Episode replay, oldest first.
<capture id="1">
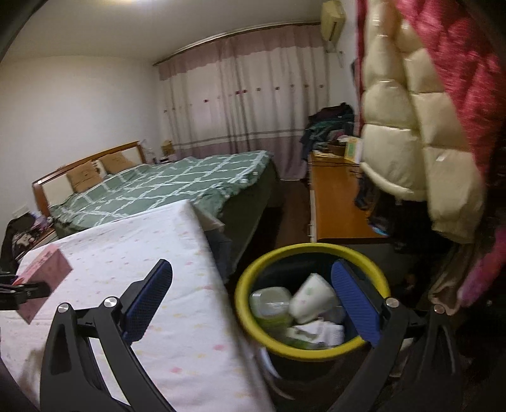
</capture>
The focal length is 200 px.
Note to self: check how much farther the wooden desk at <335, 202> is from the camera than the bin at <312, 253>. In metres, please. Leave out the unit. 0.44
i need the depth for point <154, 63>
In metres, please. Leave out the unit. 2.64
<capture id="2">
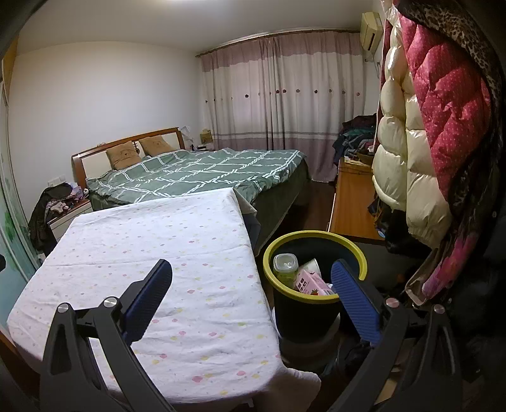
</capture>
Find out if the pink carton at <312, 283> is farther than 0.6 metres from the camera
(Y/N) N
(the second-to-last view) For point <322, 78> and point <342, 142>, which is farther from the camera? point <322, 78>
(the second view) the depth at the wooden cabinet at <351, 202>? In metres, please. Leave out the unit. 0.93
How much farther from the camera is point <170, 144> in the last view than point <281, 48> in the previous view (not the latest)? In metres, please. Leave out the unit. 0.73
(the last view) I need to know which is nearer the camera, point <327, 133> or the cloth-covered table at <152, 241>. cloth-covered table at <152, 241>
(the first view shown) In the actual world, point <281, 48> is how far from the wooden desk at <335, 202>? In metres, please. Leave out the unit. 2.70
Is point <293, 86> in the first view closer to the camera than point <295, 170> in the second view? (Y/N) N
